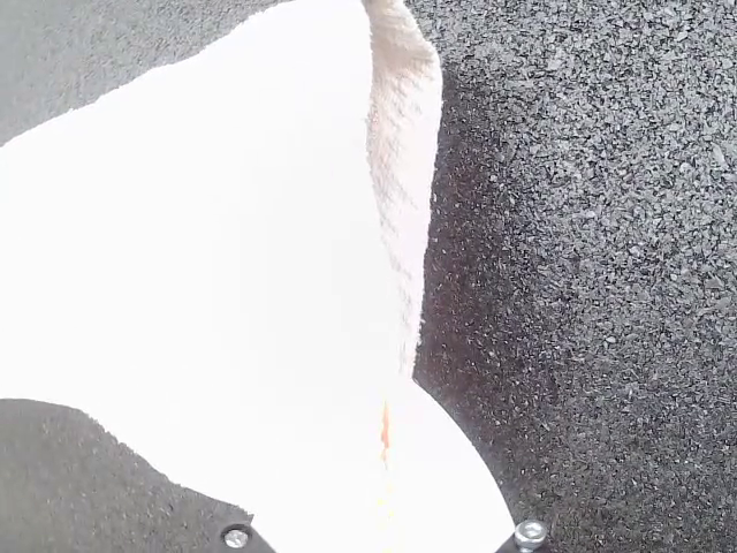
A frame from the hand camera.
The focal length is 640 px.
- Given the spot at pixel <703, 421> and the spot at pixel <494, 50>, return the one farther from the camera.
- the spot at pixel <494, 50>
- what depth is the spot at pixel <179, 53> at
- 219 mm
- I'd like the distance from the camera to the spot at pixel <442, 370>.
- 149 mm
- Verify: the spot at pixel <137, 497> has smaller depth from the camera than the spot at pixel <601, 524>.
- no
